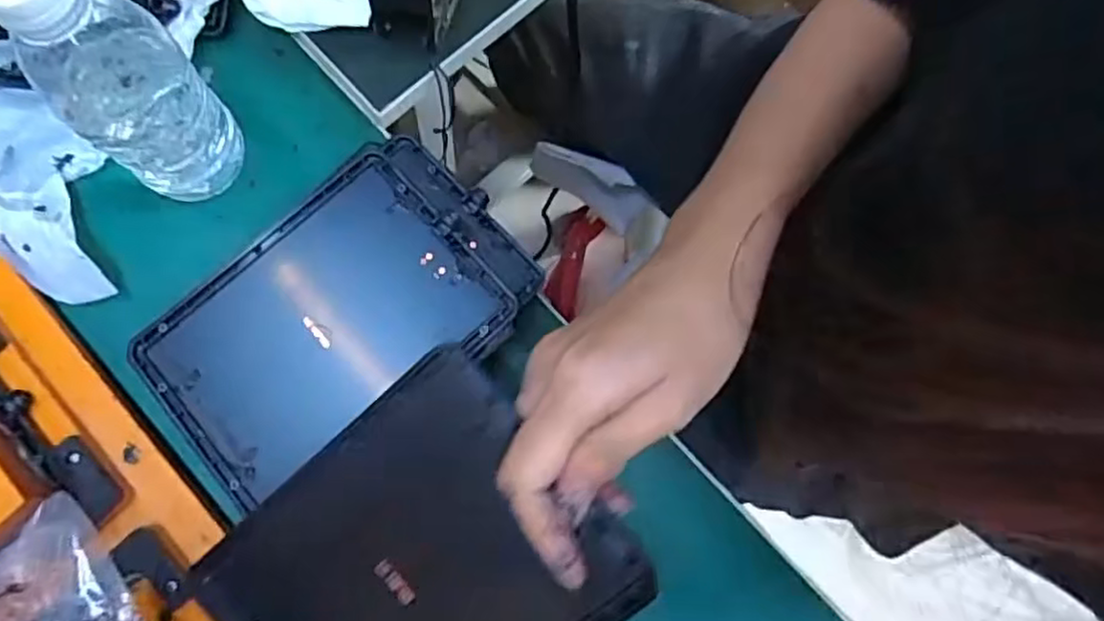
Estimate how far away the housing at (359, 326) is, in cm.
36.0
